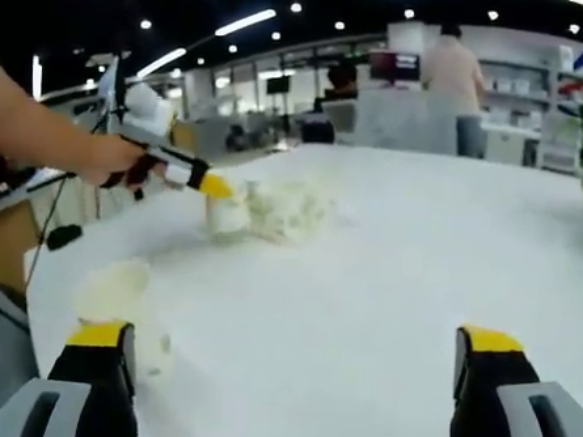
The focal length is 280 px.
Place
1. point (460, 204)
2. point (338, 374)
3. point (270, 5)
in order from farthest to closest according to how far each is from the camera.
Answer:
1. point (270, 5)
2. point (460, 204)
3. point (338, 374)

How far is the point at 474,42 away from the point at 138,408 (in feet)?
18.20

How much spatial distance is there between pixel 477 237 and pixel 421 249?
0.369 ft

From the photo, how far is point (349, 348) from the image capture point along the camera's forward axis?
0.745 feet

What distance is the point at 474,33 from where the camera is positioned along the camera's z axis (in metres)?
3.20

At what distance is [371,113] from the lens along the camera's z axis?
1.10 m

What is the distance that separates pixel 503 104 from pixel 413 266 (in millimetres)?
4868

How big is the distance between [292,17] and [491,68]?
3772 mm

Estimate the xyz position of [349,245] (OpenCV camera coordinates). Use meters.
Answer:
(0.084, 0.039, 0.398)

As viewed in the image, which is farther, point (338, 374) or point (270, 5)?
point (270, 5)

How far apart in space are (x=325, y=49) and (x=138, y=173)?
20.144ft

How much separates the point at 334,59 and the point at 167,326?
6223 millimetres

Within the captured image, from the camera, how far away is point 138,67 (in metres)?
4.97

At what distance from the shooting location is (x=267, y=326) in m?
0.26

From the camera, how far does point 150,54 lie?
15.224ft

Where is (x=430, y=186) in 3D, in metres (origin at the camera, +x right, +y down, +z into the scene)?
(0.336, -0.075, 0.610)

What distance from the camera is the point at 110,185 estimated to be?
1.104 ft

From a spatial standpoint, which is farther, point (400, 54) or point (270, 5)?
point (270, 5)

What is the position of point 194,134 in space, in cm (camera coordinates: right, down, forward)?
(-191.9, -166.0, 507.8)

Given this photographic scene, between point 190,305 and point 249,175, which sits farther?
point 249,175

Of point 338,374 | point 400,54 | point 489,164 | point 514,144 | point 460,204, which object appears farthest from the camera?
point 400,54

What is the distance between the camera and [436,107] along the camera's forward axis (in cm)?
92.5

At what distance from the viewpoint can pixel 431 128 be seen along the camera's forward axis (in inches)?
37.68
